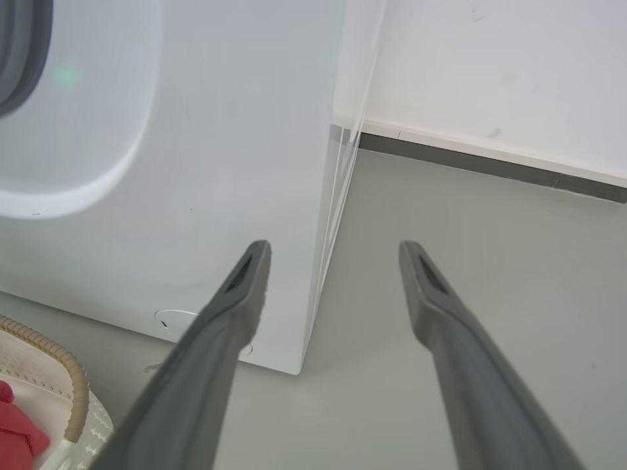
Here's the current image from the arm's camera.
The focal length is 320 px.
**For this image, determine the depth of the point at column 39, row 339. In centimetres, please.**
29.3 centimetres or so.

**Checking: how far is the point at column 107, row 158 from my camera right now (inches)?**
Around 8.7 inches.

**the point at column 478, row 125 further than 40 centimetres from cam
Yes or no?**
Yes

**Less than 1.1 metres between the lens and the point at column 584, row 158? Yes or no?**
Yes

